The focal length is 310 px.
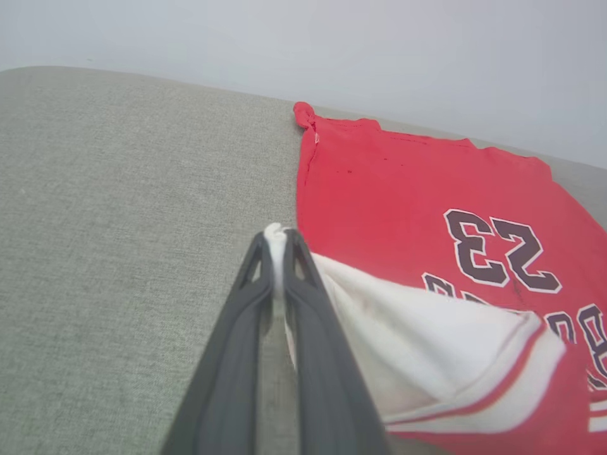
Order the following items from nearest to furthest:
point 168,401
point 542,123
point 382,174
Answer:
point 168,401, point 382,174, point 542,123

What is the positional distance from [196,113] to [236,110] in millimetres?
50

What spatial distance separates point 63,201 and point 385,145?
1.078 feet

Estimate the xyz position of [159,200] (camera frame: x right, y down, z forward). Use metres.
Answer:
(-0.115, -0.022, 0.242)

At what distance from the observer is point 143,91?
36.9cm

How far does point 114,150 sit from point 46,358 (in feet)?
0.608

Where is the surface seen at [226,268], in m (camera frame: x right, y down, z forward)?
(-0.054, 0.028, 0.214)

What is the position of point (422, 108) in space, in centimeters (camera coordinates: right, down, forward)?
(23.4, -23.7, 61.1)

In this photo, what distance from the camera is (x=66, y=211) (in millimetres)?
219

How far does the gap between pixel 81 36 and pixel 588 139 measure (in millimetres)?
1033

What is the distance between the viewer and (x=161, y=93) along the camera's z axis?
373mm

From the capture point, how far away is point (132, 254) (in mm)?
207

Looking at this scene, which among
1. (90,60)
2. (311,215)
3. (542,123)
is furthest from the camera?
(542,123)

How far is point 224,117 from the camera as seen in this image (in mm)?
356

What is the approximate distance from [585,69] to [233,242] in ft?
2.377

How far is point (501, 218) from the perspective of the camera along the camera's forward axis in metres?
0.316

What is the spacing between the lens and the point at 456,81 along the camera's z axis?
22.59 inches

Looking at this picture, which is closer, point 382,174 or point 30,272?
point 30,272

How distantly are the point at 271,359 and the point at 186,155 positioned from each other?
0.201 m

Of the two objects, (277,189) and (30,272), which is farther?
(277,189)

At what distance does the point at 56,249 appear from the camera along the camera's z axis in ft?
0.651

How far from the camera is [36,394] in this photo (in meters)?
0.150
